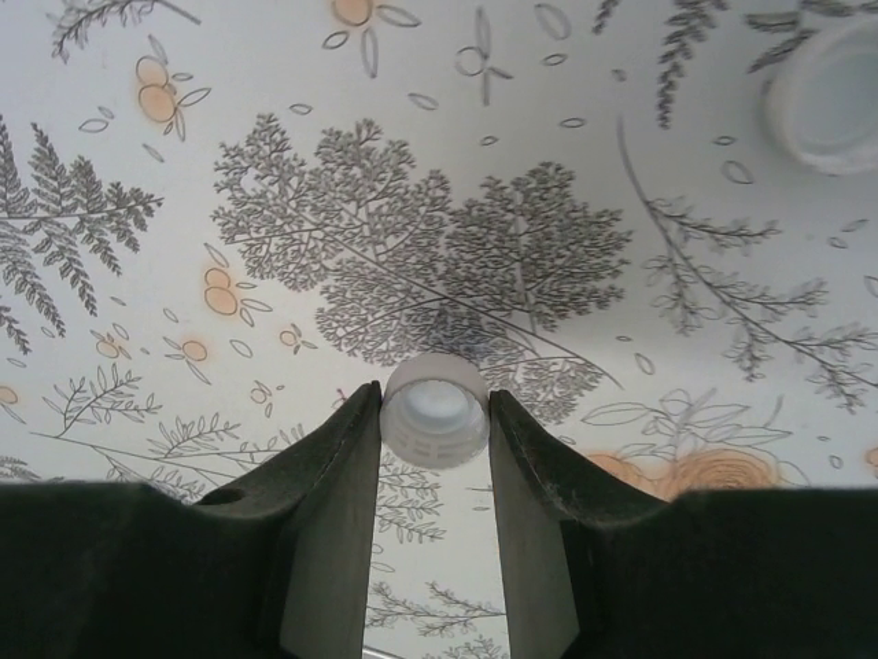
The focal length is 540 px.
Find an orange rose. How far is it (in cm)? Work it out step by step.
Pixel: (720, 467)
Edges: (663, 477), (772, 464)
Size in pixels = sqrt((772 - 663)^2 + (477 - 464)^2) = 110 px
Physical size: about 3.4 cm
Depth = focal length * physical size / size in pixels = 540 * 3.4 / 110 = 16.7 cm
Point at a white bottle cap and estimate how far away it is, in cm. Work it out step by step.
Pixel: (434, 411)
Edges: (434, 354), (434, 468)
Size in pixels = 468 - 354 = 114 px
Physical size: about 3.0 cm
Depth = focal length * physical size / size in pixels = 540 * 3.0 / 114 = 14.2 cm
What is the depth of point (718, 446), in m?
0.175
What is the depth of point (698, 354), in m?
0.161
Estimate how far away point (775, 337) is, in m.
0.155
